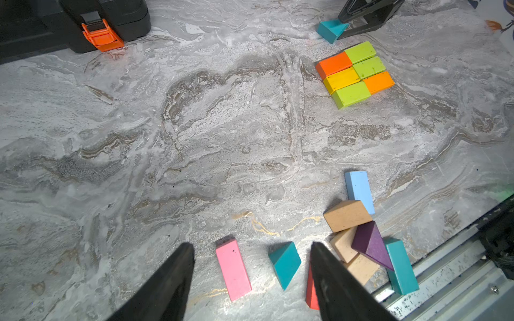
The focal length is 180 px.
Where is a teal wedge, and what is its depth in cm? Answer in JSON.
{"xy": [331, 30], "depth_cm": 33.3}
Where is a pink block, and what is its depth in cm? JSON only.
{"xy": [233, 269], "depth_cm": 23.3}
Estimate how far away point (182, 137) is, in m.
0.280
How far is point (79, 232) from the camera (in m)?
0.236
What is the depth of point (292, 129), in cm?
30.2
